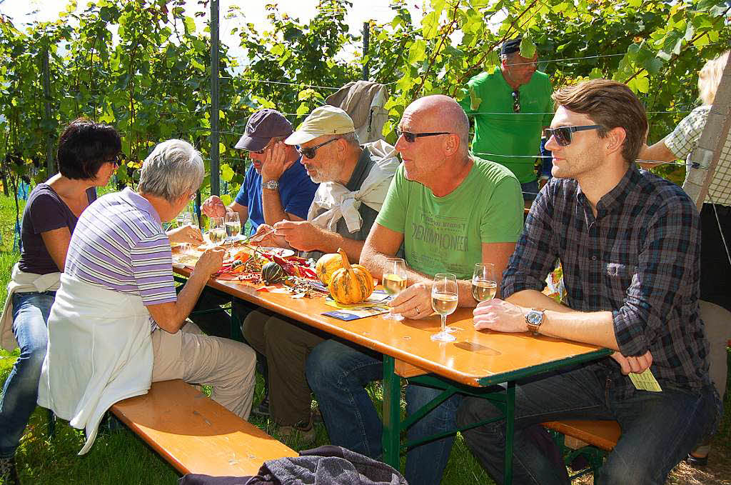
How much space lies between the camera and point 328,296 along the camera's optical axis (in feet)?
9.27

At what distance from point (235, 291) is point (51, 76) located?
6.22m

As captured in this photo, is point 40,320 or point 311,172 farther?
point 311,172

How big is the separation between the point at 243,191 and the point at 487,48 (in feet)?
6.73

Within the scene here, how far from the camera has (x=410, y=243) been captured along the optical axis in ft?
10.6

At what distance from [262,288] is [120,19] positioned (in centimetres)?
466

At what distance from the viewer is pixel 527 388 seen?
100 inches

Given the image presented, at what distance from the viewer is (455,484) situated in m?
3.12

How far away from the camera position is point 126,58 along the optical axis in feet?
21.6

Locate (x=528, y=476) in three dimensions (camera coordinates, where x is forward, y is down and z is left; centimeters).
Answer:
(251, 90, -62)

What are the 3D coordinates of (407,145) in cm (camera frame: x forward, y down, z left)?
(308, -46, -20)

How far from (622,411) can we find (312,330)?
5.19ft

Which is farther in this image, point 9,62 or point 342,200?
point 9,62

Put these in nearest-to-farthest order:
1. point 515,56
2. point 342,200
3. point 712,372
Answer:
point 712,372 < point 342,200 < point 515,56

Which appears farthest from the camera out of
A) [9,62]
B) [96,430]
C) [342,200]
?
[9,62]

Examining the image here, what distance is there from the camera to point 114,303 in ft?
8.72

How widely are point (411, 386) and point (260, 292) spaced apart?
777mm

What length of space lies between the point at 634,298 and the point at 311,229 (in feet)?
5.95

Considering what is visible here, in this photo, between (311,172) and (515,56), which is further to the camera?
(515,56)

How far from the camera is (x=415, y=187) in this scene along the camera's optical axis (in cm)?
322

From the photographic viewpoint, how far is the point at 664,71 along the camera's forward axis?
14.0ft

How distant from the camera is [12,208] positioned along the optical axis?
34.2 feet

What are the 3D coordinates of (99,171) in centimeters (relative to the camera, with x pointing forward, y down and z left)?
(355, -39, 143)
